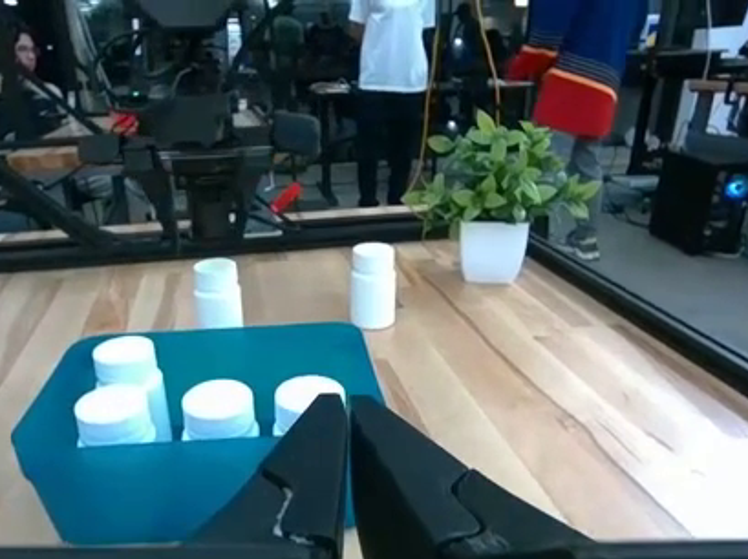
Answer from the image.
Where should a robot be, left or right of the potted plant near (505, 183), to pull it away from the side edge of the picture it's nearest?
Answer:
left
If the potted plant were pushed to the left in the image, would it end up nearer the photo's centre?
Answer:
yes
